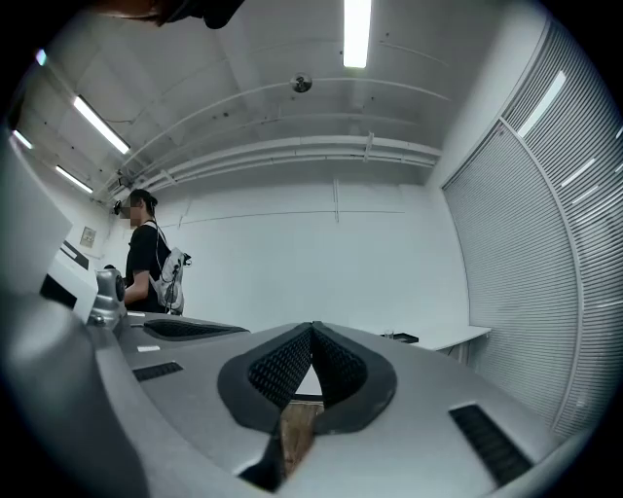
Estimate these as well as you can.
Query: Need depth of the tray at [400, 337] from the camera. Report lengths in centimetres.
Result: approx. 103.5 cm
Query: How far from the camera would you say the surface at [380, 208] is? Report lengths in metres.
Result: approx. 1.689 m
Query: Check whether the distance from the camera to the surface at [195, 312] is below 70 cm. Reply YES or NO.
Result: NO
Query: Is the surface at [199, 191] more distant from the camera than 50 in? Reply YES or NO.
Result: YES
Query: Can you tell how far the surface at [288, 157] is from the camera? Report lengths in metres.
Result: approx. 1.582 m
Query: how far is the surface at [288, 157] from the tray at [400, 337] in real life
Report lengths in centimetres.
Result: approx. 219.6 cm
